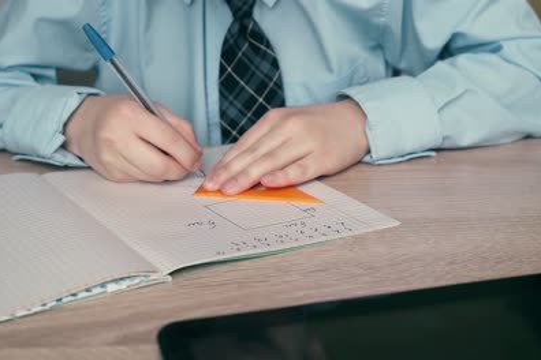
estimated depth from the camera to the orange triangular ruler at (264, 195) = 71 centimeters.
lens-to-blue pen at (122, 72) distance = 73 centimeters.
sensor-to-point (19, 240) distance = 62 centimeters.
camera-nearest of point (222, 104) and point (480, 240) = Point (480, 240).
